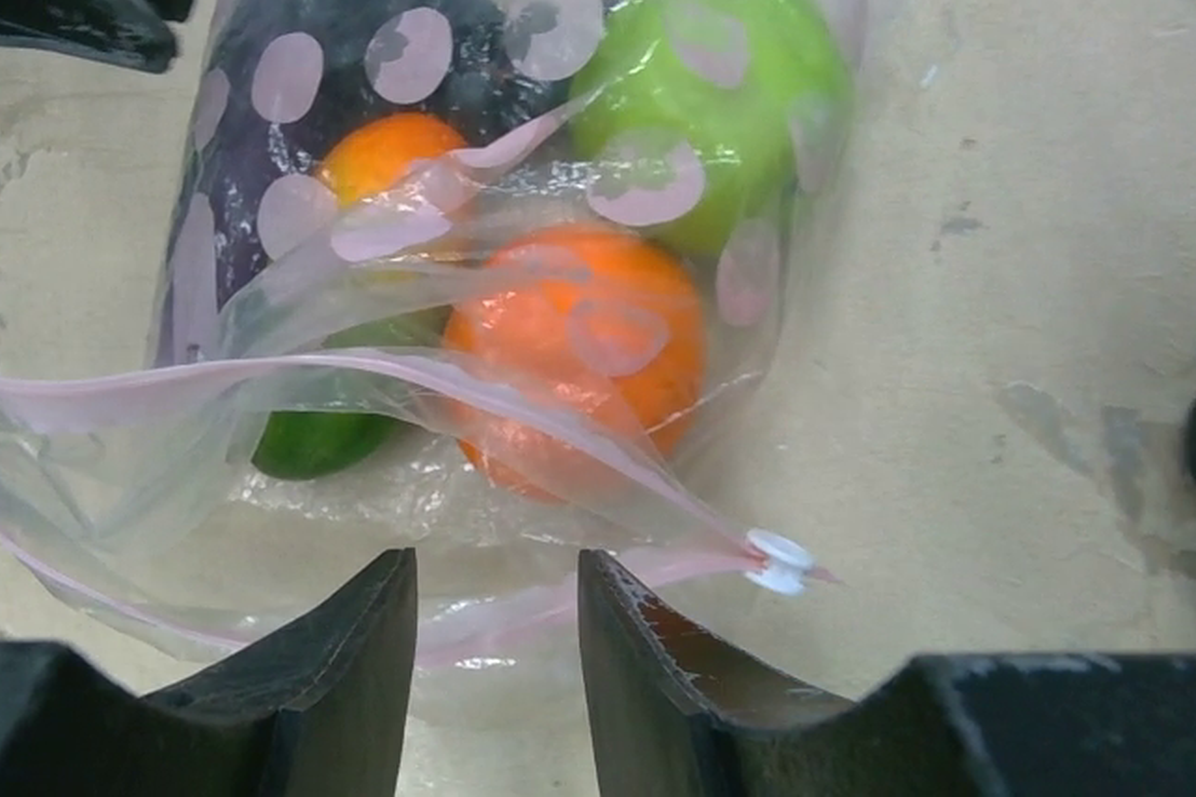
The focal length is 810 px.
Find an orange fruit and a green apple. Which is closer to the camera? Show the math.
Orange fruit: at (399, 140), depth ≈ 20.5 cm
Green apple: at (667, 99), depth ≈ 18.4 cm
Depths: 18.4 < 20.5
Closer to the camera: green apple
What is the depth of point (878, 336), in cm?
25.4
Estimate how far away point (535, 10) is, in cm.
19.7
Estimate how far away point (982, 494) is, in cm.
23.8
